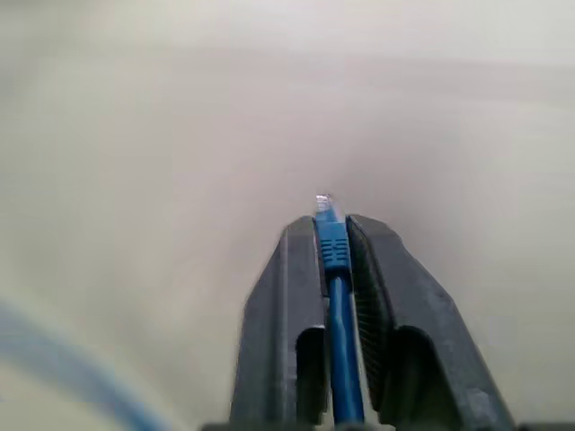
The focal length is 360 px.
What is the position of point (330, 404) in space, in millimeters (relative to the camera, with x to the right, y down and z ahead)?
(9, 37, 69)

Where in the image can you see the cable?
(339, 306)

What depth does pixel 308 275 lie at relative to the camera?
6.9 centimetres

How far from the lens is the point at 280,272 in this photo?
70mm

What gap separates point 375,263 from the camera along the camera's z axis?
71mm

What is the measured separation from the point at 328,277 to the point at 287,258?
1.4cm

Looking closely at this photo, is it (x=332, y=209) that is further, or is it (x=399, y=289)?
(x=332, y=209)

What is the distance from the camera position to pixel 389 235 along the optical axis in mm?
79

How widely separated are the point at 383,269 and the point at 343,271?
0.015 metres

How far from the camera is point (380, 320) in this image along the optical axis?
0.062 metres

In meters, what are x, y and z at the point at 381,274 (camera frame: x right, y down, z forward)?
(0.019, 0.011, 0.067)

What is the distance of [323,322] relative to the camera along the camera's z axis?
0.198ft

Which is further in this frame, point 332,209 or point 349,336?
point 332,209

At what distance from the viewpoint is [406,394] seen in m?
0.063

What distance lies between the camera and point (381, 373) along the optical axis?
64 millimetres
